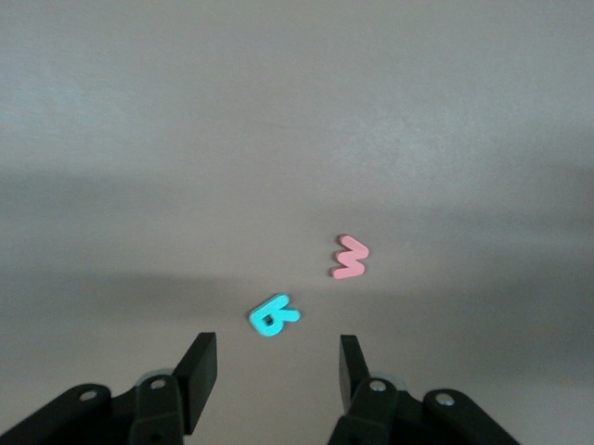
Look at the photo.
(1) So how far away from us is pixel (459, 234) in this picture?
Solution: Approximately 30.3 centimeters.
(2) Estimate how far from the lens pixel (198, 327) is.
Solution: I'd say 28.8 centimeters.
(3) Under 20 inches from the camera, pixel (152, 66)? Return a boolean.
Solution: true
